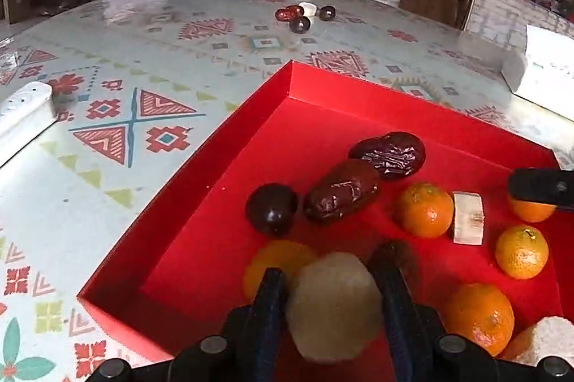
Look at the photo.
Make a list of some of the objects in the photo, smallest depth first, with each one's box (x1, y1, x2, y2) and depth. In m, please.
1. small orange fruit: [441, 284, 515, 357], 0.132 m
2. small orange fruit: [243, 240, 317, 302], 0.136 m
3. dark round fruit: [245, 183, 299, 237], 0.168 m
4. small orange fruit: [495, 225, 549, 280], 0.173 m
5. small orange fruit: [395, 183, 454, 238], 0.184 m
6. dried red date: [304, 159, 380, 224], 0.186 m
7. dried red date: [348, 132, 426, 180], 0.216 m
8. dark round fruit: [290, 16, 311, 34], 0.417 m

